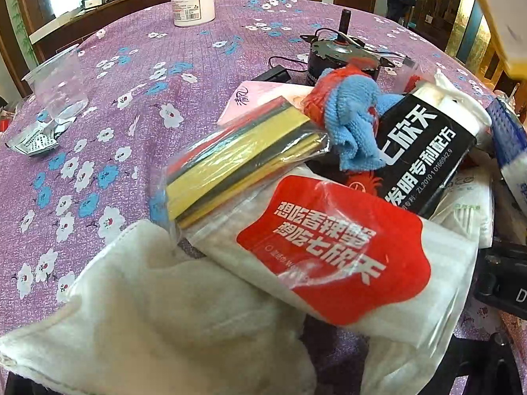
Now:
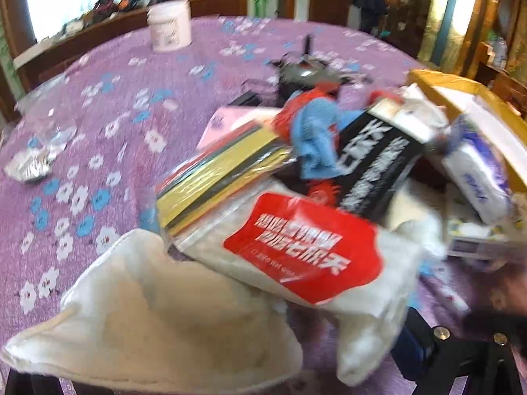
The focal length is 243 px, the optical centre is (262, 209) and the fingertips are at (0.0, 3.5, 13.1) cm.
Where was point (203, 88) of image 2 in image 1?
[226, 63]
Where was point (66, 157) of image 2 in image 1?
[74, 130]
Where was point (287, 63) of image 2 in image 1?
[320, 38]
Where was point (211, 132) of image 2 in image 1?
[233, 107]
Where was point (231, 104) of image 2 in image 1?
[256, 79]
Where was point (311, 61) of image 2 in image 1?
[346, 38]
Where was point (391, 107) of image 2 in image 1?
[435, 92]
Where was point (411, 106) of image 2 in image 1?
[454, 94]
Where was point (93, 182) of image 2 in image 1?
[100, 157]
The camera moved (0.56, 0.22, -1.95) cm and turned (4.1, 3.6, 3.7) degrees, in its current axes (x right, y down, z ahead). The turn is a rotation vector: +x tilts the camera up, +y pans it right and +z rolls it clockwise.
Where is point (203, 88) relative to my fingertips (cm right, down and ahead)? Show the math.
Match in image 1: (226, 63)
Lens distortion: too large to triangulate
Estimated depth ≈ 27.0 cm
Right of the camera ≈ -7.3 cm
Down from the camera ≈ -15.1 cm
From the fingertips = (right, down, depth) − fingertips = (-7.3, -15.1, 27.0) − (0.0, 3.5, 13.1) = (-7.3, -18.6, 13.9) cm
Between the fingers? no
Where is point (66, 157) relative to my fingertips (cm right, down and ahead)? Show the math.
Match in image 1: (74, 130)
Lens distortion: too large to triangulate
Estimated depth ≈ 20.0 cm
Right of the camera ≈ -21.8 cm
Down from the camera ≈ -5.8 cm
From the fingertips = (right, down, depth) − fingertips = (-21.8, -5.8, 20.0) − (0.0, 3.5, 13.1) = (-21.8, -9.3, 6.9) cm
Between the fingers? no
